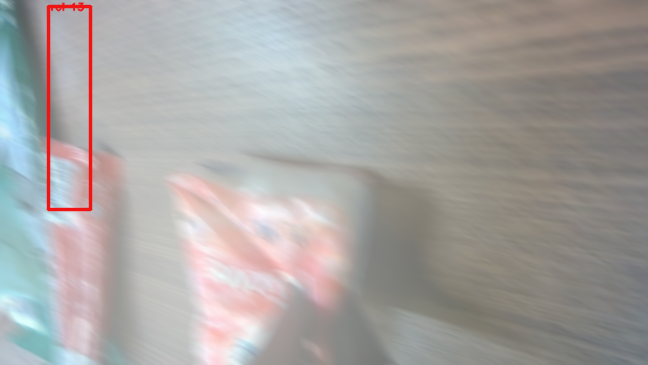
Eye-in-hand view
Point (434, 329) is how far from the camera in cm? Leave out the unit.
9.2
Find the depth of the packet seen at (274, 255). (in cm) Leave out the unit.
9.2
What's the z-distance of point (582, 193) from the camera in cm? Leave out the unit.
6.7
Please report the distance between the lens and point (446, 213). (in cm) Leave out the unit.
8.2
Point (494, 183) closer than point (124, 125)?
Yes
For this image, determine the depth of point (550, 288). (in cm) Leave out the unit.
7.4
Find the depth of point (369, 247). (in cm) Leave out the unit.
9.6
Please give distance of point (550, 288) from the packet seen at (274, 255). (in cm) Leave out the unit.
6.8
